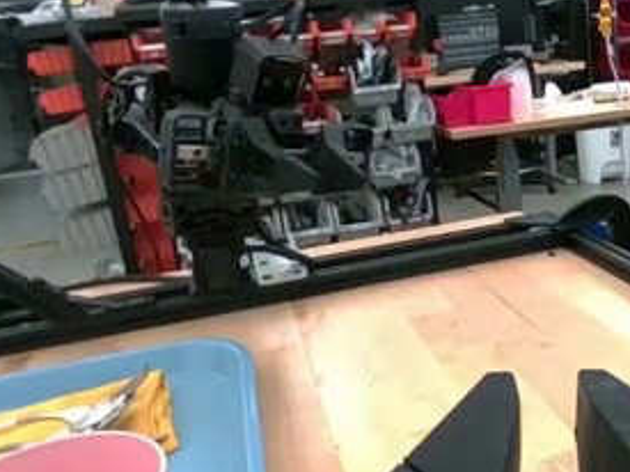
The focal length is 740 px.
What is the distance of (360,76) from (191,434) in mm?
1695

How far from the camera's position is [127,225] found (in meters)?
2.30

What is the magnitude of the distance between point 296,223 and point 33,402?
1.71m

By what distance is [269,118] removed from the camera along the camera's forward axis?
594 millimetres

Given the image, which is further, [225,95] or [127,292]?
[127,292]

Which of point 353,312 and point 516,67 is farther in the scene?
point 516,67

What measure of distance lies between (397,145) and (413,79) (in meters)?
0.20

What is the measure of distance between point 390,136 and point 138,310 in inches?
57.98

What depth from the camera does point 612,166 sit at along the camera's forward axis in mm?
3314

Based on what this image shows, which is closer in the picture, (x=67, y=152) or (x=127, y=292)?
(x=127, y=292)

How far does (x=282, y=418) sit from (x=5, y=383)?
0.22m

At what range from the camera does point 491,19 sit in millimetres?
3432

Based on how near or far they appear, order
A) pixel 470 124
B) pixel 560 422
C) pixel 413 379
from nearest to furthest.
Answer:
1. pixel 560 422
2. pixel 413 379
3. pixel 470 124

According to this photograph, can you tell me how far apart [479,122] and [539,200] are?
1.16 m

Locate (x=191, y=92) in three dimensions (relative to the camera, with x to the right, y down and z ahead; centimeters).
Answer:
(-9.5, -11.4, 63.5)

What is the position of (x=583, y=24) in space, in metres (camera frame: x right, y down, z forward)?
(1.257, -1.006, 3.376)

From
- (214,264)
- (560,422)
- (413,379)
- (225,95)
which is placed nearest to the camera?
(560,422)

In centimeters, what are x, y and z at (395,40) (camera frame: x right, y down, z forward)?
(22.8, -54.5, 209.3)

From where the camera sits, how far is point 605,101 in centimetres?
229.3

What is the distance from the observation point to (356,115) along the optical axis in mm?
2148

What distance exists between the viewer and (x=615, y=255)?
0.67 m

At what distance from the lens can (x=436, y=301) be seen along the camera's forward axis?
67.3cm

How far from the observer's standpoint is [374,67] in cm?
209.4
